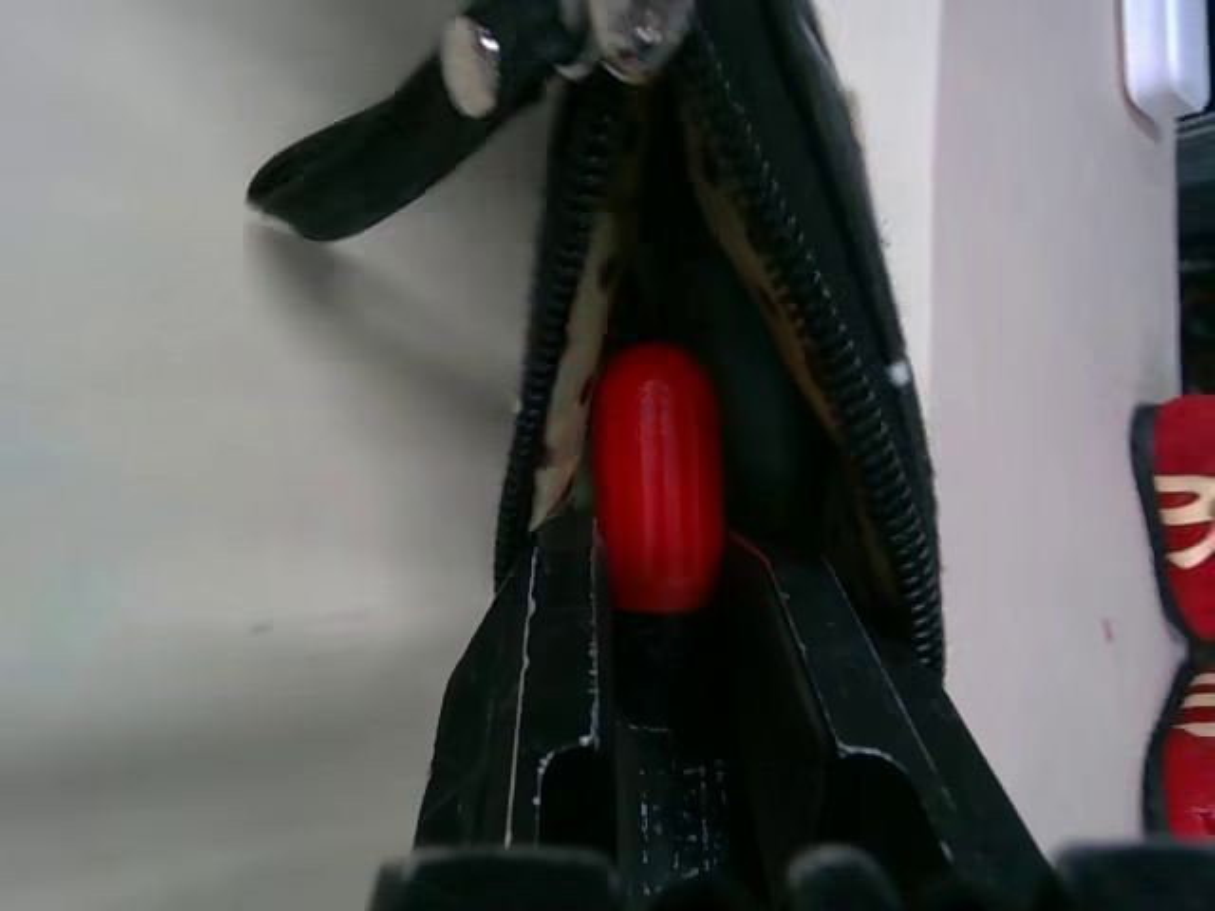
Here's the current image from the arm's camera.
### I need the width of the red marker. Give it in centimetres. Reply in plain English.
The physical width of the red marker comes out to 1.5 centimeters.

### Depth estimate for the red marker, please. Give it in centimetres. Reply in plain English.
The estimated depth of the red marker from the camera is 8.6 centimeters.

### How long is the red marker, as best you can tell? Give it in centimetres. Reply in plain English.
End to end, the red marker spans about 3.2 centimeters.

